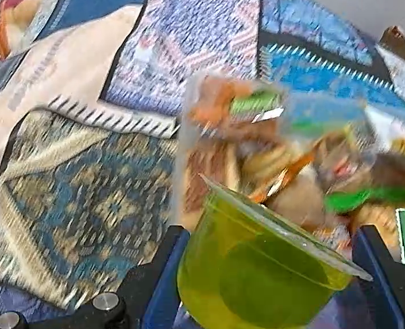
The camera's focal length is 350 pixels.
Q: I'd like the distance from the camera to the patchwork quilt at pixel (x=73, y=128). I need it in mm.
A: Somewhere near 332 mm.
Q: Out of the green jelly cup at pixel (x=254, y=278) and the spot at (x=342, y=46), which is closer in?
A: The green jelly cup at pixel (x=254, y=278) is closer to the camera.
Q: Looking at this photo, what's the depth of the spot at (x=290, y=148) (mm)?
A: I'd estimate 226 mm.
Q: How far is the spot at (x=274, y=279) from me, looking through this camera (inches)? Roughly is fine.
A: I'd say 4 in.
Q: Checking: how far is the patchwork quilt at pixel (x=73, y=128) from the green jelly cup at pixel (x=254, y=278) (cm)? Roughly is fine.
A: Just about 28 cm.
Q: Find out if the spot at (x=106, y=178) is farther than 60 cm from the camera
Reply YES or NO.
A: NO
